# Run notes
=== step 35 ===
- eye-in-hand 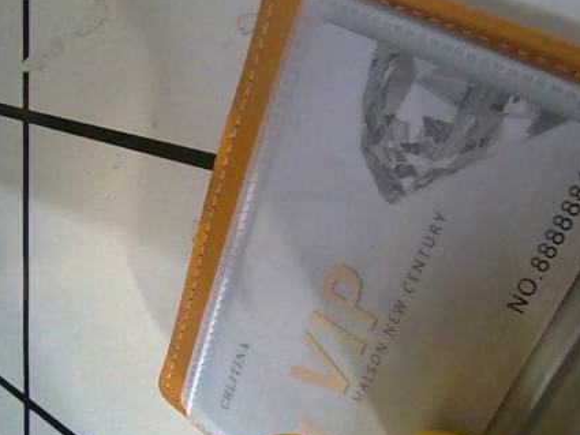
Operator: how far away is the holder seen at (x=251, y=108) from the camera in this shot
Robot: 10.5cm
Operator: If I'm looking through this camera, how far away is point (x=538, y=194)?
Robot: 7.3cm
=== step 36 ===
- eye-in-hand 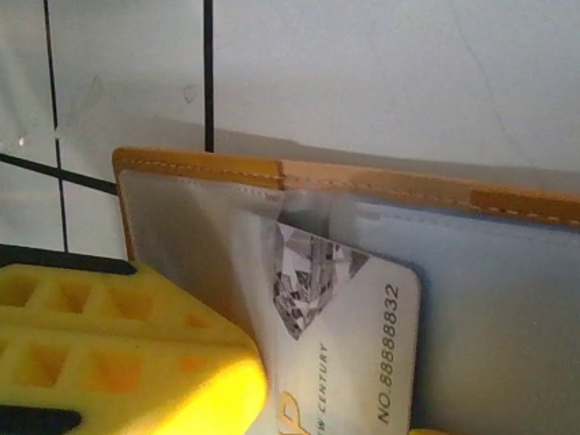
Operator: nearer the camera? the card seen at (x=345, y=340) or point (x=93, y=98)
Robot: the card seen at (x=345, y=340)
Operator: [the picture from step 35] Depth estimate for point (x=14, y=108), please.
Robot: 18.2cm
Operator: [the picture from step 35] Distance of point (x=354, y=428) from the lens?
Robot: 9.5cm
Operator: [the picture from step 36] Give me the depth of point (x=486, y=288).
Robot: 7.9cm
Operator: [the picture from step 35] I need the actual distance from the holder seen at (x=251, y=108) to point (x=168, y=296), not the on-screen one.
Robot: 5.9cm
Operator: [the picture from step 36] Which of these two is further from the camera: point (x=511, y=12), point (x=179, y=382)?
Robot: point (x=179, y=382)
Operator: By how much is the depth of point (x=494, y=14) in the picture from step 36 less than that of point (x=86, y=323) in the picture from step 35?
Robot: 8.7cm
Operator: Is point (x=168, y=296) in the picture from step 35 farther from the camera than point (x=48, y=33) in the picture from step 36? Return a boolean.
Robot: false
